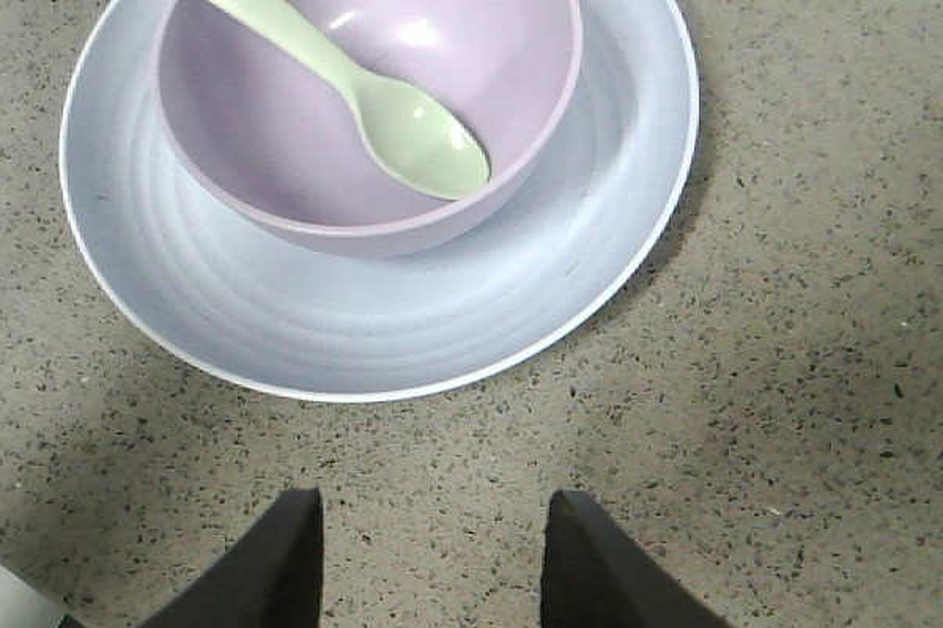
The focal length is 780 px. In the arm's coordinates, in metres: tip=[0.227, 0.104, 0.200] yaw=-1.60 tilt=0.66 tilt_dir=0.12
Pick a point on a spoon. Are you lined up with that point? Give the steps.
Spoon: at (416, 140)
Where the gripper would land if lowered straight down: (475, 563)
Offset right in the image ≈ -0.021 m
Offset up in the image ≈ 0.145 m
Image right, in the arm's axes = (cos(yaw), sin(yaw)) = (cos(-1.60), sin(-1.60)) = (-0.029, -1.000)
Image up, in the arm's axes = (-sin(yaw), cos(yaw)) = (1.000, -0.029)
Move = offset right * image right + offset up * image up = -0.021 * (-0.029, -1.000) + 0.145 * (1.000, -0.029) = (0.146, 0.017) m
Goal = tip + move = (0.227, 0.104) + (0.146, 0.017) = (0.373, 0.121) m
Distance to move = sqrt(0.146^2 + 0.017^2) = 0.147 m
Lined up (within 0.02 m)? 0.147 >= 0.02, so no
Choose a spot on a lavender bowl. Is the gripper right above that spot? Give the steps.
Lavender bowl: at (262, 132)
Where the gripper would land if lowered straight down: (475, 563)
Offset right in the image ≈ -0.074 m
Offset up in the image ≈ 0.144 m
Image right, in the arm's axes = (cos(yaw), sin(yaw)) = (cos(-1.60), sin(-1.60)) = (-0.029, -1.000)
Image up, in the arm's axes = (-sin(yaw), cos(yaw)) = (1.000, -0.029)
Move = offset right * image right + offset up * image up = -0.074 * (-0.029, -1.000) + 0.144 * (1.000, -0.029) = (0.146, 0.070) m
Goal = tip + move = (0.227, 0.104) + (0.146, 0.070) = (0.373, 0.174) m
Distance to move = sqrt(0.146^2 + 0.070^2) = 0.162 m
Lined up (within 0.02 m)? 0.162 >= 0.02, so no
